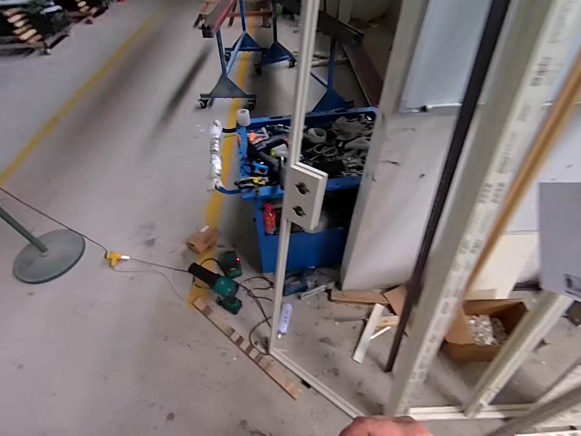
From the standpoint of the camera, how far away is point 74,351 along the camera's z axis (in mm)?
1489

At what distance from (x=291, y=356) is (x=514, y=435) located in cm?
98.9

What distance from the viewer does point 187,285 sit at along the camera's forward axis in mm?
1724

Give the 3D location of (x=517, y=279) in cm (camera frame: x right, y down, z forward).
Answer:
(117.1, 31.6, 149.1)

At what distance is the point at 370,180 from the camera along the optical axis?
3.457 ft

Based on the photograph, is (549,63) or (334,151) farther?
(334,151)

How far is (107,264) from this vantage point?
1834mm

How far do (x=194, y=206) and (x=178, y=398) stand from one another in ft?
5.623

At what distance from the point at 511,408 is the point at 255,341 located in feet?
3.897

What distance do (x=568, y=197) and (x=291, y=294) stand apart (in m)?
1.258

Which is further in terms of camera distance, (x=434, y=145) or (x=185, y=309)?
(x=185, y=309)

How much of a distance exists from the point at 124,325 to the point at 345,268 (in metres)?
1.285

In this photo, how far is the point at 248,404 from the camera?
1.316m

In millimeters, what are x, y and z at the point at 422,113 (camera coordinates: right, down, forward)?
(377, -299, 825)

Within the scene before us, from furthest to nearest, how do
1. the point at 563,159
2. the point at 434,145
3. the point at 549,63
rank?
the point at 563,159, the point at 434,145, the point at 549,63

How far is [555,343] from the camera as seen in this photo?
1.634 m

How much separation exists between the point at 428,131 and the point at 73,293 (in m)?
2.114

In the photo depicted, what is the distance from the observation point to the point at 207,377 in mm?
1401

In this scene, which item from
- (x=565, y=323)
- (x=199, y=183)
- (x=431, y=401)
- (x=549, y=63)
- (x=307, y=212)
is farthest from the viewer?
(x=199, y=183)

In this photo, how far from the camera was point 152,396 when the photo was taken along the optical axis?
1.348 meters

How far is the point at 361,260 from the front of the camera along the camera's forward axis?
1355 mm

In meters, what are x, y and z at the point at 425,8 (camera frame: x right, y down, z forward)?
(0.300, -0.469, 0.648)
